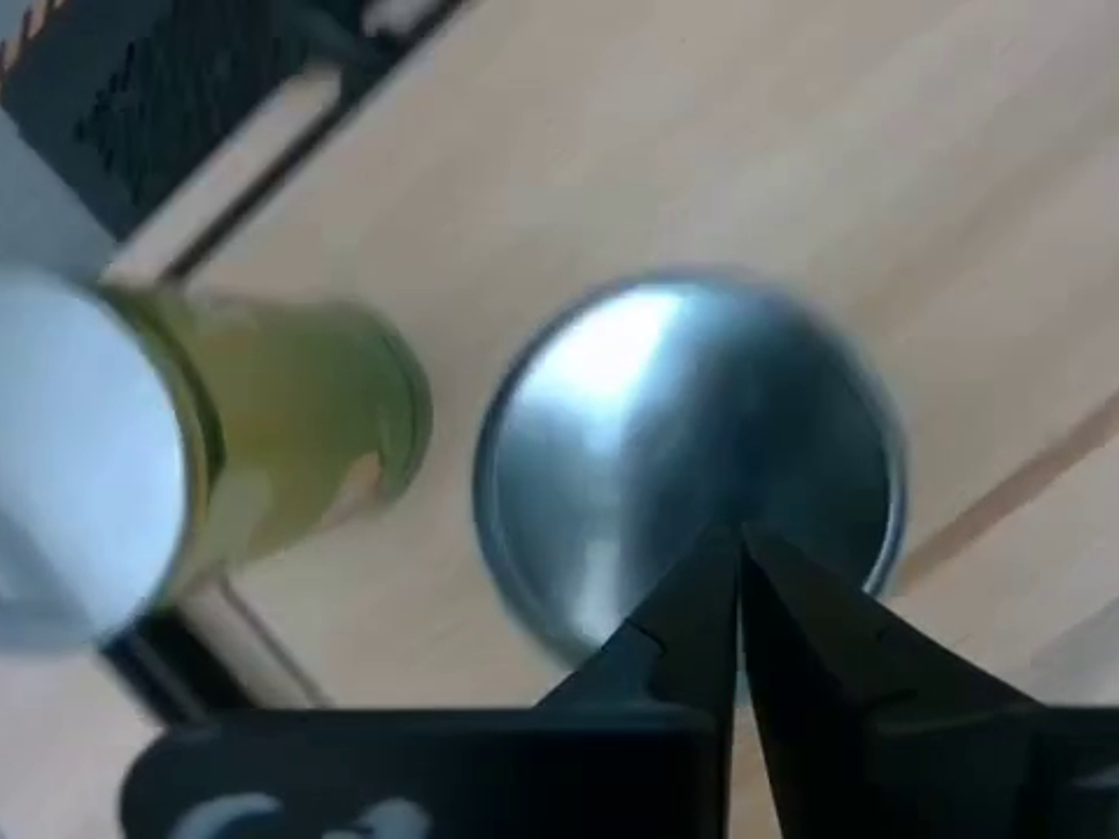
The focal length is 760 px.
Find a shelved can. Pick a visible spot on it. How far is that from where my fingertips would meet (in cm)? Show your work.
Where the fingertips would meet: pixel (734, 559), depth ≈ 11.0 cm
Shelved can: pixel (157, 429), depth ≈ 12.6 cm
Ahead = object depth - fingertip depth = 12.6 - 11.0 = 1.6 cm
Right of the fingertips ≈ -9.6 cm
Down from the fingertips ≈ -1.9 cm
Straight-line distance = √(ahead² + right² + down²) = √(1.6² + (-9.6)² + (-1.9)²) = 9.9 cm
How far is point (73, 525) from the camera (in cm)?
12.9
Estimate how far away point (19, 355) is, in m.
0.13
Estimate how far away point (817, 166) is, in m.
0.20
